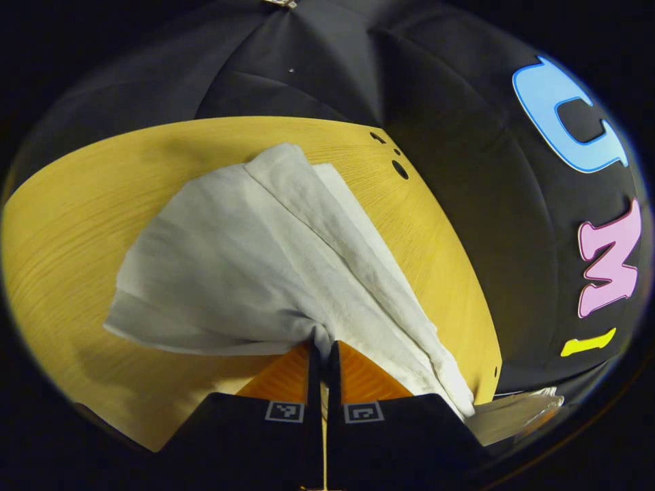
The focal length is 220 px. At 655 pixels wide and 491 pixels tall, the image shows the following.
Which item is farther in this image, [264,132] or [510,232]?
[510,232]

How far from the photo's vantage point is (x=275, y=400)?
63mm

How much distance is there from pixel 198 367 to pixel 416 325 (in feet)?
0.674

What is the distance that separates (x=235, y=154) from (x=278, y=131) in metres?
0.084

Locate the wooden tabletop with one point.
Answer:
(67, 225)

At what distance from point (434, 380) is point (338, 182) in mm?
294

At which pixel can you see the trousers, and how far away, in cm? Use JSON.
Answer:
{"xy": [244, 259], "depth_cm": 13.1}

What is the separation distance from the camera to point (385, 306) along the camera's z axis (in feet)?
0.638

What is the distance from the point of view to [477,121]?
30.2 centimetres

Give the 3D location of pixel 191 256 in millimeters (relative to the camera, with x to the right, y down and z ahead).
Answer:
(-82, 7, 113)

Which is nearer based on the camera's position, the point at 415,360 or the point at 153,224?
the point at 153,224

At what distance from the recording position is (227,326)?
0.110 m

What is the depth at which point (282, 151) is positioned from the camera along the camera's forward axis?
18.9 centimetres

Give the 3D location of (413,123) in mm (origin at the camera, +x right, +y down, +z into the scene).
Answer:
(206, -332, 419)

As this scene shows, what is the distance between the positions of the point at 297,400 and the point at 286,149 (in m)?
0.218

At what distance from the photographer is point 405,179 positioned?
41.8 centimetres

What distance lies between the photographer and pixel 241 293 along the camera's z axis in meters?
0.121

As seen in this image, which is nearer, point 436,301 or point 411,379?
point 411,379

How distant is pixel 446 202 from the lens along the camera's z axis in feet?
1.628
